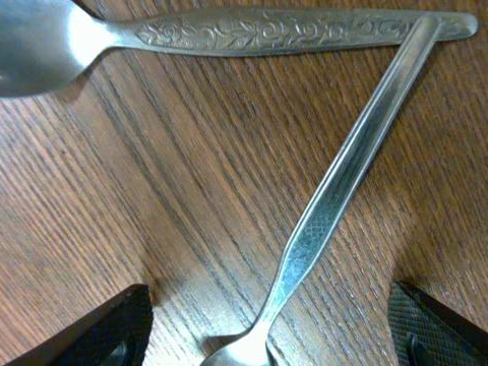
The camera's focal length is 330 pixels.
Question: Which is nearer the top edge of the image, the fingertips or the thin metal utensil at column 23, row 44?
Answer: the thin metal utensil at column 23, row 44

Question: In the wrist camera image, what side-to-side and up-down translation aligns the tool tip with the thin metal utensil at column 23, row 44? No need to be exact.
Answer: left 0.06 m / up 0.07 m

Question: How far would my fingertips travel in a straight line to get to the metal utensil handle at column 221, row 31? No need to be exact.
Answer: 0.07 m

